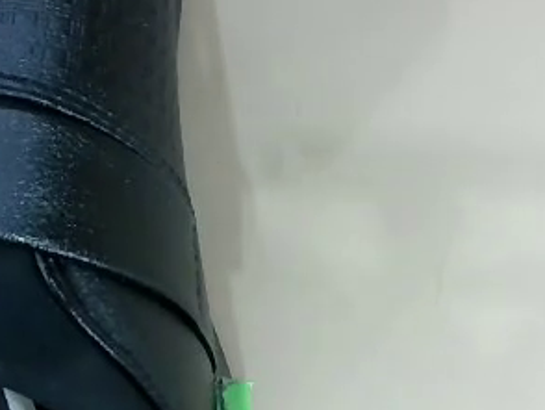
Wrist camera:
The distance between the camera and the spot at pixel (310, 329) comes out to 19 cm.
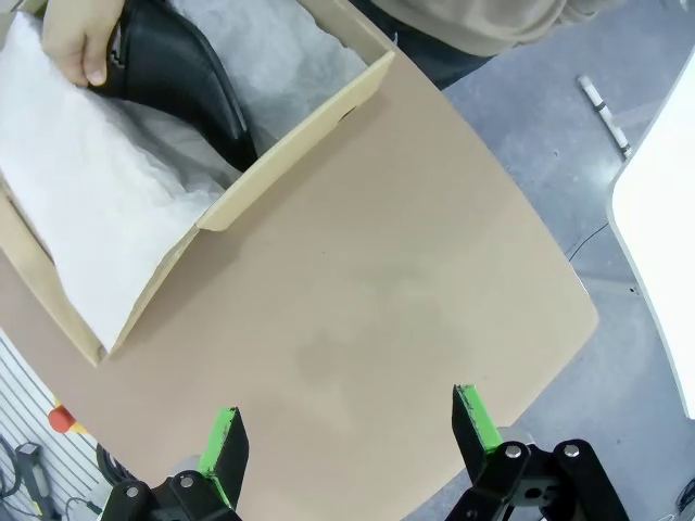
The distance between the camera and the spot at pixel (355, 481) comes out to 32 cm.
